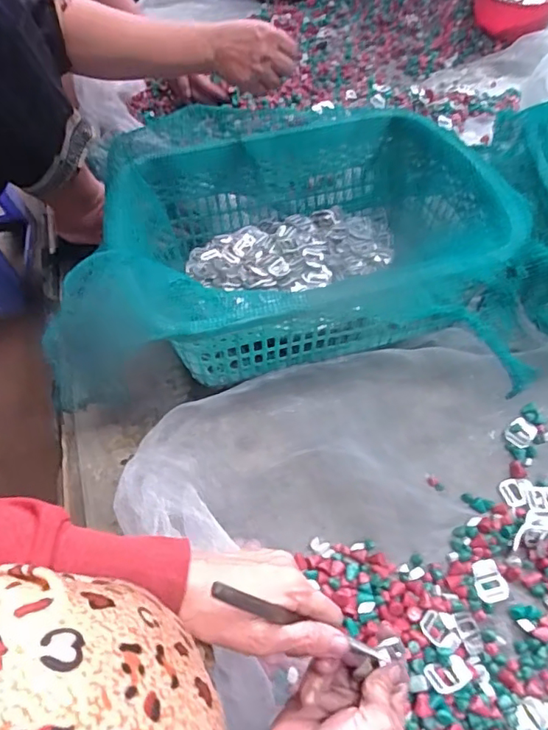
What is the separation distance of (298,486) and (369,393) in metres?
0.152

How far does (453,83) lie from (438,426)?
801 millimetres

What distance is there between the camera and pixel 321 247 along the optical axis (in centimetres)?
76.2

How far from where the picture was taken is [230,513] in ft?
1.926

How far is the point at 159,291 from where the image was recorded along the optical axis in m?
0.549

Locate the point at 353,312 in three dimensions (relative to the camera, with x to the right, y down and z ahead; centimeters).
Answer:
(8.7, -5.7, 58.0)

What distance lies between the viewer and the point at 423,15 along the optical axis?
1194mm

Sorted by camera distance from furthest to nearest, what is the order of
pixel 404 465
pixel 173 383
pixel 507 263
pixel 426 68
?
pixel 426 68
pixel 173 383
pixel 404 465
pixel 507 263

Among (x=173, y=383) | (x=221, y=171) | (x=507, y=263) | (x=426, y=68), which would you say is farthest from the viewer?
(x=426, y=68)

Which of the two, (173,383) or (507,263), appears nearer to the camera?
(507,263)

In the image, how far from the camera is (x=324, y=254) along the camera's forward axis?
75.4cm

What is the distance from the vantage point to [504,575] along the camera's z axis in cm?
55.5

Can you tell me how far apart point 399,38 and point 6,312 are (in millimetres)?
1001

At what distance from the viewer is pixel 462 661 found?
49.5 cm

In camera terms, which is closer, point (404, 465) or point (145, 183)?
point (404, 465)

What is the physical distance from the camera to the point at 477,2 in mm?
1200

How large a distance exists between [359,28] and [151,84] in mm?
511

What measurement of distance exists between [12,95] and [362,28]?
94.7 centimetres

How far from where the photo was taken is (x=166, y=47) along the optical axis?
2.101 ft

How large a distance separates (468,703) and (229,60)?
2.418 feet

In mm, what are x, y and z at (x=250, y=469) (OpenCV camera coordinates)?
(-27, 122, 619)

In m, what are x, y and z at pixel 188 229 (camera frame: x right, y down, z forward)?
(-0.128, -0.203, 0.803)
